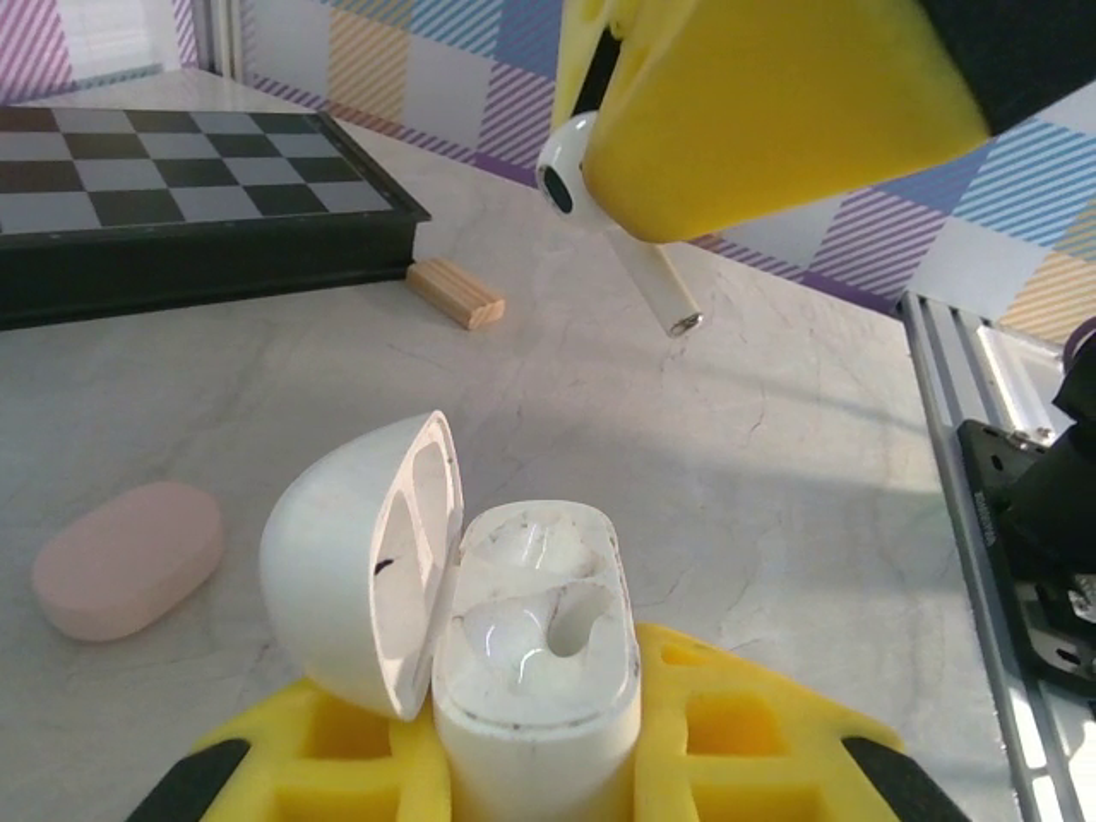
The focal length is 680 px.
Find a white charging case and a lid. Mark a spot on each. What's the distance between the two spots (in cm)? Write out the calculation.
White charging case: pixel (507, 615), depth ≈ 6.9 cm
Lid: pixel (360, 535), depth ≈ 5.8 cm
Gap in the image plane ≈ 1.6 cm
Depth gap = 6.9 - 5.8 = 1.1 cm
Distance = sqrt(gap in the image plane^2 + depth gap^2) = sqrt(1.6^2 + 1.1^2) = 1.9 cm
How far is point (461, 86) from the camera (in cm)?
66.1
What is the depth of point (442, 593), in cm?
7.4
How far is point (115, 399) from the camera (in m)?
0.304
